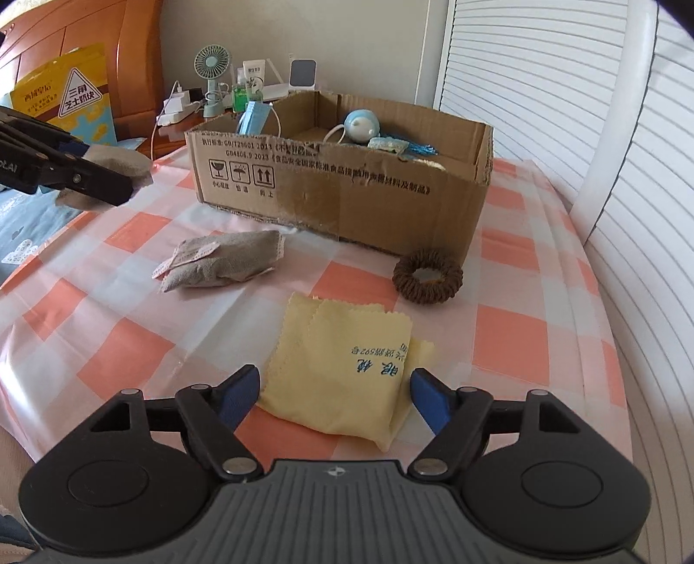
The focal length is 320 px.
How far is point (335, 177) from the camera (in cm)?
21.8
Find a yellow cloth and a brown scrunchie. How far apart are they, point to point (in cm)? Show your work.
Yellow cloth: at (341, 365), depth ≈ 16.3 cm
Brown scrunchie: at (437, 290), depth ≈ 19.9 cm
Offset in the image plane ≈ 7.3 cm
Depth offset = 19.9 - 16.3 = 3.6 cm
Distance = sqrt(offset in the image plane^2 + depth offset^2) = sqrt(7.3^2 + 3.6^2) = 8.1 cm
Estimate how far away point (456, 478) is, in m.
0.05
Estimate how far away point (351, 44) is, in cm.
76.5
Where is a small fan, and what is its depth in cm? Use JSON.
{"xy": [213, 57], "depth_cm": 63.0}
